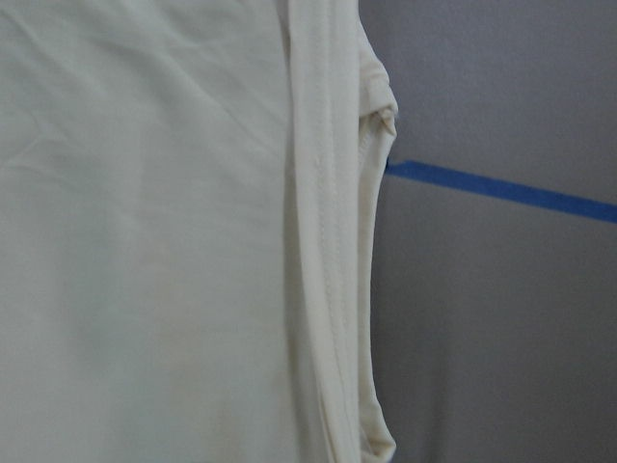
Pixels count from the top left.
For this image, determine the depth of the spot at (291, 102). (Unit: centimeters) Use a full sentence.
Along the camera's viewing axis, the spot at (291, 102) is 22.9 cm out.
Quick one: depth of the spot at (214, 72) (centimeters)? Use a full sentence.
In this image, the depth of the spot at (214, 72) is roughly 23.2 cm.
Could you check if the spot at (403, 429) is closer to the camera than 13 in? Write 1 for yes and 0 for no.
1
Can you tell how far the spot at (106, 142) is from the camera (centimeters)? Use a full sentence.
The estimated depth of the spot at (106, 142) from the camera is 22.3 cm.
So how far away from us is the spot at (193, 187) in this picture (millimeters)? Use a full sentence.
Looking through the camera, the spot at (193, 187) is about 225 mm away.
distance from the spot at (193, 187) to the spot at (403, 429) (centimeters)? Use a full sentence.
The spot at (403, 429) lies at a distance from the spot at (193, 187) of about 15.8 cm.
